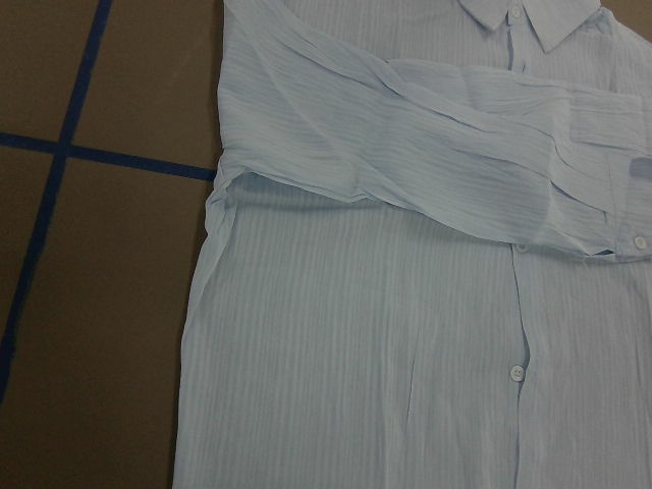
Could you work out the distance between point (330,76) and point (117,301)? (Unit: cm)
25.5
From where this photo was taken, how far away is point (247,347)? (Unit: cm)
33.9
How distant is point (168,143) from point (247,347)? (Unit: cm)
16.8
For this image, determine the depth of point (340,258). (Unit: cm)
37.5
